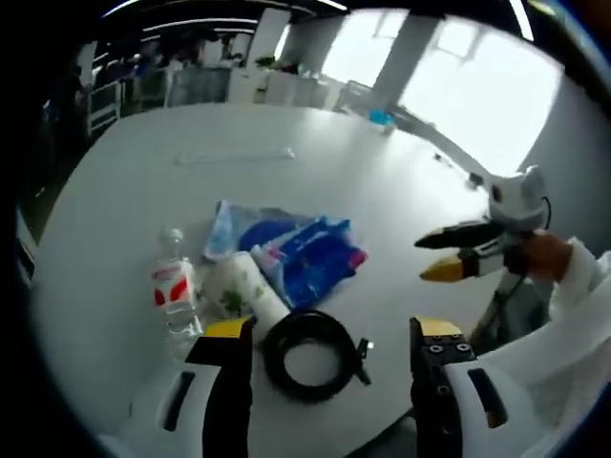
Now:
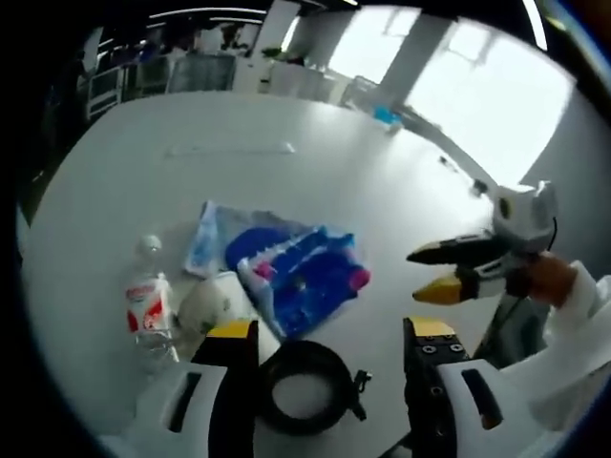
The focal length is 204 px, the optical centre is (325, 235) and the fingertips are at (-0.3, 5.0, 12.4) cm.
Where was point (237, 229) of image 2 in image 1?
[248, 223]
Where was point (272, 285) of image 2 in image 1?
[282, 262]
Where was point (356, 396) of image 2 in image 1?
[360, 362]
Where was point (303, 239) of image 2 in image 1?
[307, 228]
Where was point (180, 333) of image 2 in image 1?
[202, 308]
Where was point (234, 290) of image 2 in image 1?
[251, 267]
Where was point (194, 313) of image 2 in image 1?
[215, 288]
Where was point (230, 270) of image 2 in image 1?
[246, 251]
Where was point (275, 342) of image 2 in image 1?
[286, 309]
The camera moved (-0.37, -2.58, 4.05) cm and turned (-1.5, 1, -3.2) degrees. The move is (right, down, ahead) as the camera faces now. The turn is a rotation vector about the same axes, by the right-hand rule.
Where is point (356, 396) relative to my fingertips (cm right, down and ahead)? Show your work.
Match in image 1: (360, 362)
Lens distortion: too large to triangulate
Depth ≈ 16.4 cm
Right of the camera ≈ 3.3 cm
Down from the camera ≈ 17.1 cm
From the fingertips = (right, down, depth) - fingertips = (3.3, 17.1, 16.4) - (-0.3, 5.0, 12.4) = (3.6, 12.1, 4.0) cm
Between the fingers? no
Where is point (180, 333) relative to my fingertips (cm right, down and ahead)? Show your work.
Match in image 1: (202, 308)
Lens distortion: too large to triangulate
Depth ≈ 13.1 cm
Right of the camera ≈ -12.9 cm
Down from the camera ≈ 8.7 cm
From the fingertips = (right, down, depth) - fingertips = (-12.9, 8.7, 13.1) - (-0.3, 5.0, 12.4) = (-12.6, 3.7, 0.7) cm
Between the fingers? no
